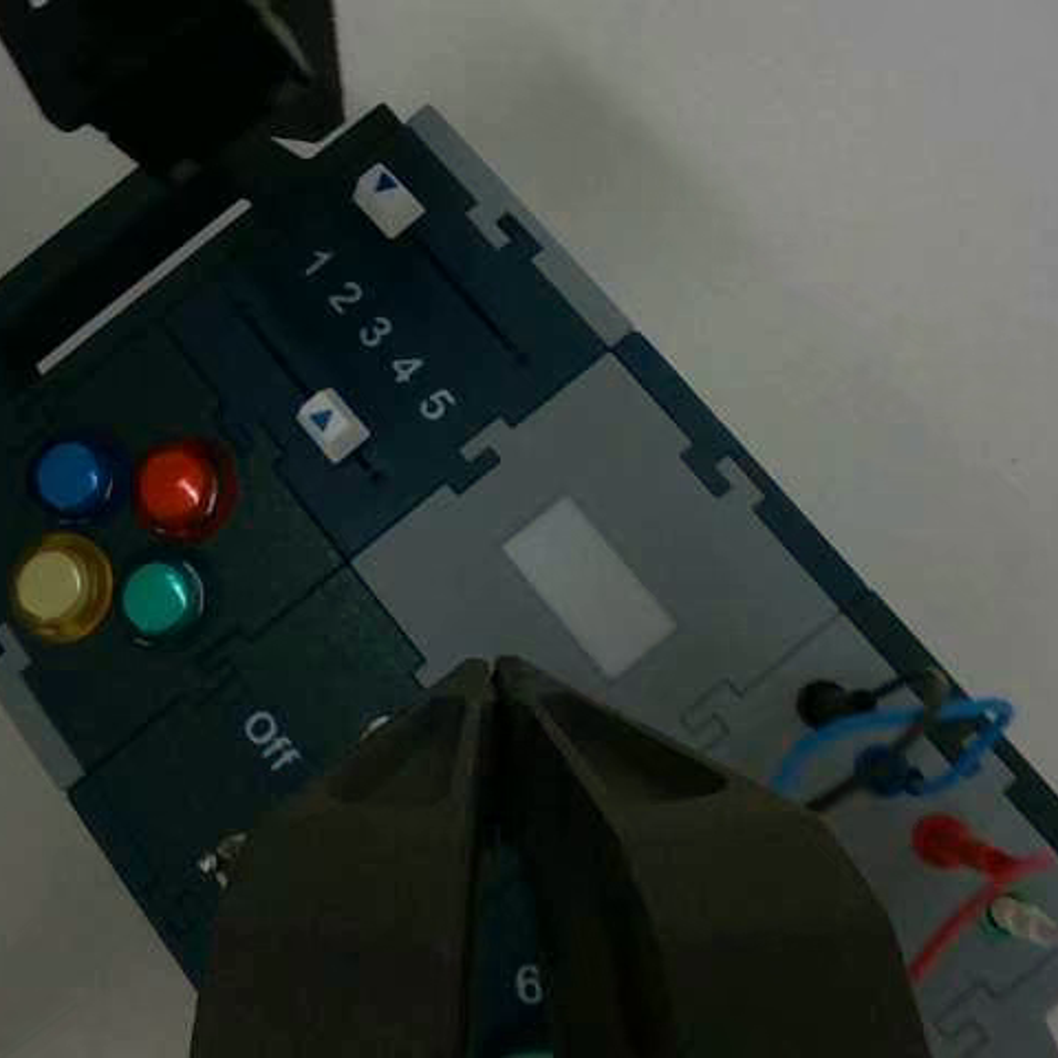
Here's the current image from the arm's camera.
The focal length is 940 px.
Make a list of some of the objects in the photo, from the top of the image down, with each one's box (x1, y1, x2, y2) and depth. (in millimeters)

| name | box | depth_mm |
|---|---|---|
| blue push button | [33, 441, 117, 518] | 282 |
| red push button | [137, 441, 236, 540] | 276 |
| yellow push button | [13, 533, 112, 644] | 278 |
| green push button | [121, 560, 205, 639] | 272 |
| red probe plug | [908, 813, 1054, 983] | 243 |

